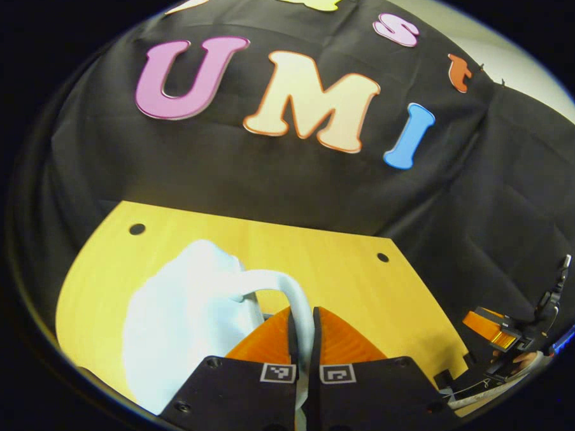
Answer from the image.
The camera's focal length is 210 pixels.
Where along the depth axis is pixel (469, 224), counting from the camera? Roughly 71.4 centimetres.
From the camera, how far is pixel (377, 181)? Roughly 67.6 centimetres.
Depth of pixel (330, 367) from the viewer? Roughly 5.7 centimetres.
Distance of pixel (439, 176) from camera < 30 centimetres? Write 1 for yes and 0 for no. 0
